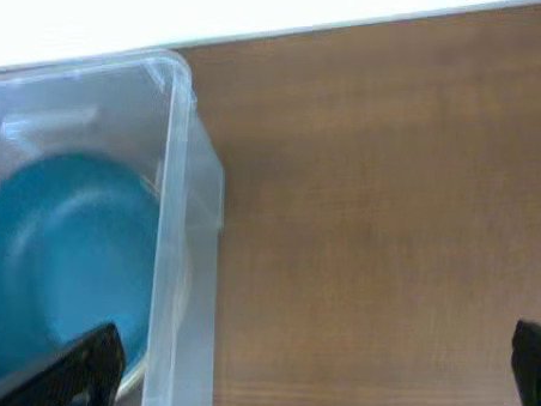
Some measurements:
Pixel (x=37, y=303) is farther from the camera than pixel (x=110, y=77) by 5.8 cm.
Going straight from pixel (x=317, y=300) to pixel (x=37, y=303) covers 24.8 cm.
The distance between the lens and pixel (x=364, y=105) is 39.9 cm.
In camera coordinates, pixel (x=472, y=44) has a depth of 40.0 cm.
